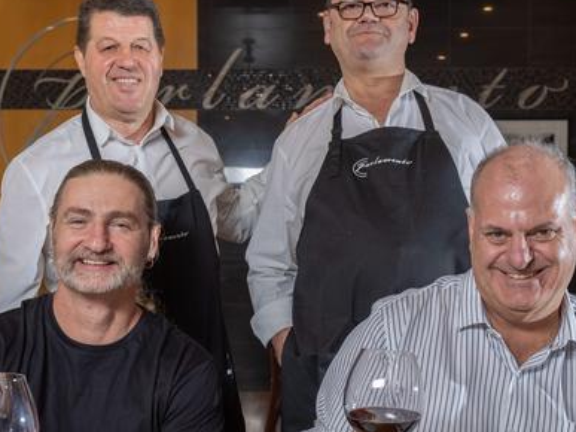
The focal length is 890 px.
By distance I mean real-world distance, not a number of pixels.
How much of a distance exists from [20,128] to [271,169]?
4.70m

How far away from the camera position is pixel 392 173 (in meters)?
2.18

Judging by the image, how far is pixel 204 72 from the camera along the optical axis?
6.70 m

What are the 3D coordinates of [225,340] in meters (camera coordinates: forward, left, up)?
(2.40, 0.17, -0.33)

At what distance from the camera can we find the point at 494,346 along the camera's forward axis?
1679 mm

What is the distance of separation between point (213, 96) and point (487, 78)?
203cm

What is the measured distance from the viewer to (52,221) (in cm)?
195

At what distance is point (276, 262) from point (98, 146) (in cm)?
57

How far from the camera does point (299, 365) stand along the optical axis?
2.20 metres

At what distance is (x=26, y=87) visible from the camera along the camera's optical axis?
672 cm

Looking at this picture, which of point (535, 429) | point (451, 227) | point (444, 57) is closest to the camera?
point (535, 429)

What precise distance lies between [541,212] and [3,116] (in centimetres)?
578

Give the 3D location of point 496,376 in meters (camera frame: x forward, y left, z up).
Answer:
(1.66, -0.39, -0.30)

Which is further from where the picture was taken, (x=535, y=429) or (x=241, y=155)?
(x=241, y=155)

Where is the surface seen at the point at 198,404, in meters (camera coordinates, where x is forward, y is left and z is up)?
(1.82, 0.18, -0.38)

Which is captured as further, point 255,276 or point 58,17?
point 58,17

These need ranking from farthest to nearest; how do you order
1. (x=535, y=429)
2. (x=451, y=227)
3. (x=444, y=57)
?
(x=444, y=57) → (x=451, y=227) → (x=535, y=429)

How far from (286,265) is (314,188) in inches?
10.8

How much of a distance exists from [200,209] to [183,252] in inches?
4.9

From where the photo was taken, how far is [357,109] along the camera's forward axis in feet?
7.81

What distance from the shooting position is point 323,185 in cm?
223

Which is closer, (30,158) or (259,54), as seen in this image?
(30,158)

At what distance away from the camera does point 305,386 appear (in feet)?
7.17
